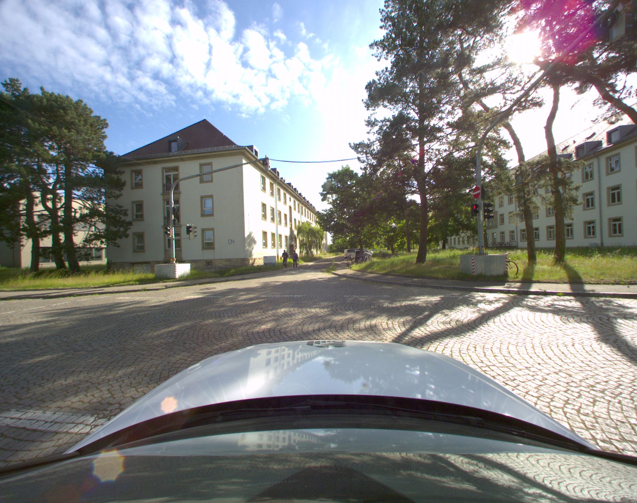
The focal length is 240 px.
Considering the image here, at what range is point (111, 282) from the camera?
44.7ft

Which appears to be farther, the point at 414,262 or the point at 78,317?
the point at 414,262

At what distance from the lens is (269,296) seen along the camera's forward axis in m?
8.37

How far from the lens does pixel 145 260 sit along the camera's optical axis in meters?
26.1

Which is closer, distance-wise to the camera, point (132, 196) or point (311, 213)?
point (132, 196)

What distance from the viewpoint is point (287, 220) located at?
129 ft

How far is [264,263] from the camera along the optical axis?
78.9ft

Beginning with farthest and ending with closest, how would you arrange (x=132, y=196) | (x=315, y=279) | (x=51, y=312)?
(x=132, y=196) > (x=315, y=279) > (x=51, y=312)

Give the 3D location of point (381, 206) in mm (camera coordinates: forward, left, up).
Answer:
(14402, -3560, 2608)

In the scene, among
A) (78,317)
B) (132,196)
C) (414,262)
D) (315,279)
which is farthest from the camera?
(132,196)

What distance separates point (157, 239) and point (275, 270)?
14522 mm

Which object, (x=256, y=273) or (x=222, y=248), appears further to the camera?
(x=222, y=248)

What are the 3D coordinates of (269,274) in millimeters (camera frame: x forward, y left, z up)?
(18286, 4110, -1875)

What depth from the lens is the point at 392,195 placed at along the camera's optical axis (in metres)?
15.0

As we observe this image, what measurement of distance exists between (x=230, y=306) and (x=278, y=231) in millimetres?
28400

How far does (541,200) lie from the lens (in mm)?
11380

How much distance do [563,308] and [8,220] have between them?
103 ft

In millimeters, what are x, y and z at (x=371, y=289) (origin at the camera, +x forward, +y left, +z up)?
(9183, -1882, -1500)

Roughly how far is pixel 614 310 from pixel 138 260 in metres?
34.0

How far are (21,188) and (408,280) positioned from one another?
2807cm

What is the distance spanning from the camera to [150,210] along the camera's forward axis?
85.4ft

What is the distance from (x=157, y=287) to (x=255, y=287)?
619 cm

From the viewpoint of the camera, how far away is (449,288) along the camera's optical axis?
9391 millimetres
